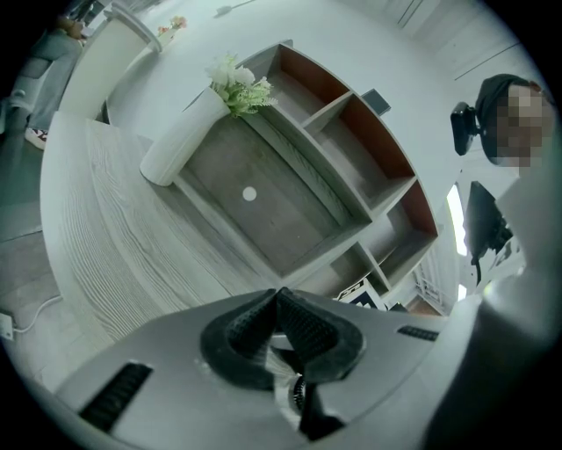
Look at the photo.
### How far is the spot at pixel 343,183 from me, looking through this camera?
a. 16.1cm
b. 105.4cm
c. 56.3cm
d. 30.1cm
d. 30.1cm

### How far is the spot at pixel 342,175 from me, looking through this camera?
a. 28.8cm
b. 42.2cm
a. 28.8cm

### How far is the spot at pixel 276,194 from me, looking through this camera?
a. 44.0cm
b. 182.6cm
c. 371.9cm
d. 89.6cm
a. 44.0cm

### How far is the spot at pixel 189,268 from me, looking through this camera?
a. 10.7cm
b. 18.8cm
b. 18.8cm

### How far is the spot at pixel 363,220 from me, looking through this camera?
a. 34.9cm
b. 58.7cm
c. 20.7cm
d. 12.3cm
a. 34.9cm

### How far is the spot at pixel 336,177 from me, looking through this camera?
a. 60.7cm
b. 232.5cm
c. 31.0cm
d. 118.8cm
c. 31.0cm

